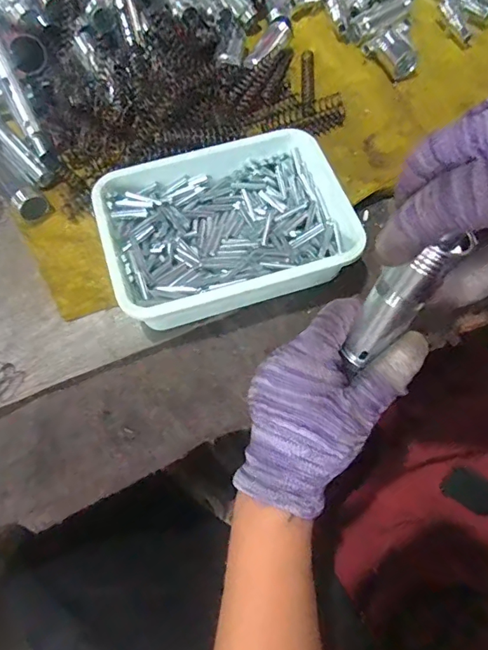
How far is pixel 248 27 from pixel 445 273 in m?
0.389

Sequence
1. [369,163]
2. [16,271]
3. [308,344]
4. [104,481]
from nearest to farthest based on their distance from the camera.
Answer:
[308,344]
[104,481]
[16,271]
[369,163]

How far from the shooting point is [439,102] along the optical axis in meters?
0.436

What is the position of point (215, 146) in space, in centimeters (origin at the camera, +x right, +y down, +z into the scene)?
(-2.3, -14.0, 36.6)

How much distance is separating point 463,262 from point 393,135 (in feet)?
0.865

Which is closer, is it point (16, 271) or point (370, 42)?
point (16, 271)

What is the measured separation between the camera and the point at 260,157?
0.372 metres

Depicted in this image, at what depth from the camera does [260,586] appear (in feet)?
0.836

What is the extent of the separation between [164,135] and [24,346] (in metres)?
0.198

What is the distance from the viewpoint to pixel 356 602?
0.402 meters

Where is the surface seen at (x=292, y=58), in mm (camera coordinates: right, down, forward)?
(47, -256, 448)

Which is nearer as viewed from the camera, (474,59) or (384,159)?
(384,159)

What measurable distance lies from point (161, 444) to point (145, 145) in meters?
0.234

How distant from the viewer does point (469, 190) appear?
168mm

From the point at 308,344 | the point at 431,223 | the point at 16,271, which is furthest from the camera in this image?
the point at 16,271

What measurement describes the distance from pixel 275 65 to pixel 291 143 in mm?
117

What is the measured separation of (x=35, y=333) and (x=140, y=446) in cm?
11.4

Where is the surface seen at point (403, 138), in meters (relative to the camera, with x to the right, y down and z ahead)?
(0.142, -0.166, 0.414)

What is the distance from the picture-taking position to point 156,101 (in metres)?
0.391

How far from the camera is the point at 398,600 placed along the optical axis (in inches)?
14.51

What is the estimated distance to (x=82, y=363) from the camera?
32.7cm

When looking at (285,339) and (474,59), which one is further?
(474,59)

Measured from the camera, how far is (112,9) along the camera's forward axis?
394mm
